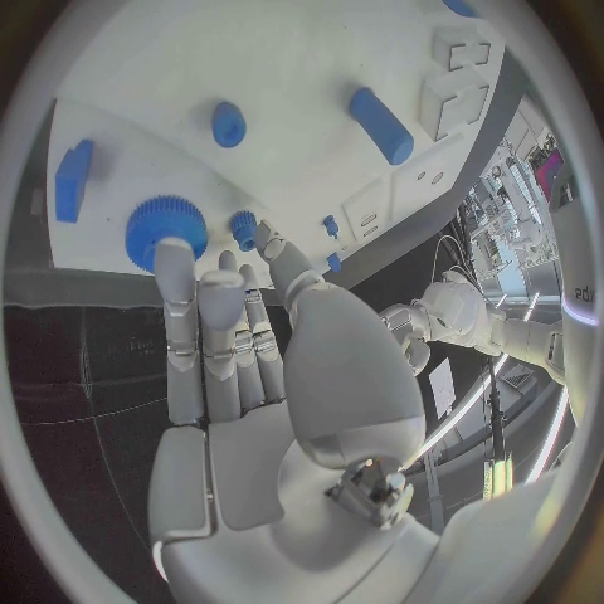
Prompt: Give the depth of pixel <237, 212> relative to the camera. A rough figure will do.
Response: 0.13 meters.

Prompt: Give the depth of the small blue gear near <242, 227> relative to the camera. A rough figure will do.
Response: 0.13 meters.

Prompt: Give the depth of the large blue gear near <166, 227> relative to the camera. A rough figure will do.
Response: 0.09 meters.

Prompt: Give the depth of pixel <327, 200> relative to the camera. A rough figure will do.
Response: 0.17 meters.

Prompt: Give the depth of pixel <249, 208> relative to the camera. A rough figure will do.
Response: 0.13 meters.

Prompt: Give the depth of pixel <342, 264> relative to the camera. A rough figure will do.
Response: 0.40 meters.

